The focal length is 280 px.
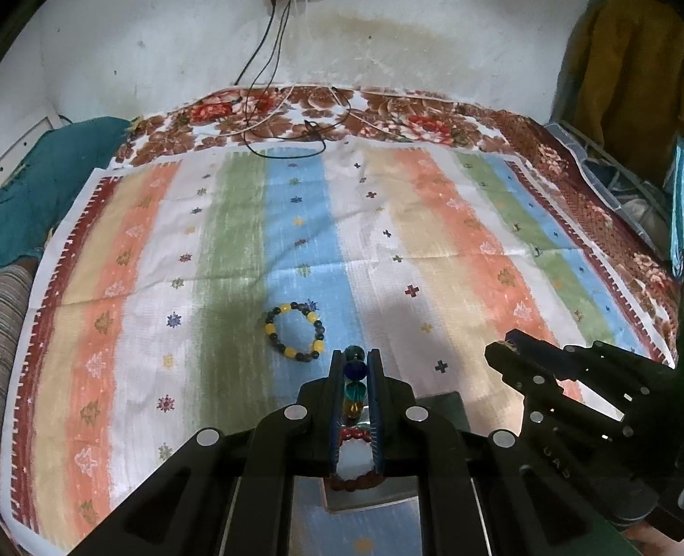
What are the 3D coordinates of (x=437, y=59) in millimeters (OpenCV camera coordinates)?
(326, -785, 743)

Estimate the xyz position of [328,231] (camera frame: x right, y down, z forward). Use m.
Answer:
(-0.022, -0.074, 0.450)

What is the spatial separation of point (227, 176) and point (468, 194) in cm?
53.6

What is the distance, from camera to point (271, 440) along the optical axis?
2.45 inches

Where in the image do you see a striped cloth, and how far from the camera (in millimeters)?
(419, 227), 480 millimeters

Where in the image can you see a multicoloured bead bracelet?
[355,379]

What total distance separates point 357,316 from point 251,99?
0.80 meters

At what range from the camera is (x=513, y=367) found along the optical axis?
13.9 cm

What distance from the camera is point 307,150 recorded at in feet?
2.07

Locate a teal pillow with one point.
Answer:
(37, 194)

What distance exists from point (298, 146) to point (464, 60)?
738mm

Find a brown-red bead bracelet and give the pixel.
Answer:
(355, 482)

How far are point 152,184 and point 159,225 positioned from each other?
173mm

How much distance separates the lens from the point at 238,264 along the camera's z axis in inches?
15.65

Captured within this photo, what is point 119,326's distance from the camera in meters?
0.30

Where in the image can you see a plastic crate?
[623, 174]

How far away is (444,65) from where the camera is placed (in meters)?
0.76

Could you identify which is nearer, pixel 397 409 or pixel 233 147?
pixel 397 409

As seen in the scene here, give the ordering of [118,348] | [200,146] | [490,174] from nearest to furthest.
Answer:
[118,348] < [200,146] < [490,174]

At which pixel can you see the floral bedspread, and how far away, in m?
(396,112), 0.774 m

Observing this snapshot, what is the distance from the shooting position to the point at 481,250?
463mm

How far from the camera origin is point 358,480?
0.23 meters

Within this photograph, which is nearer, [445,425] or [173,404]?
[445,425]
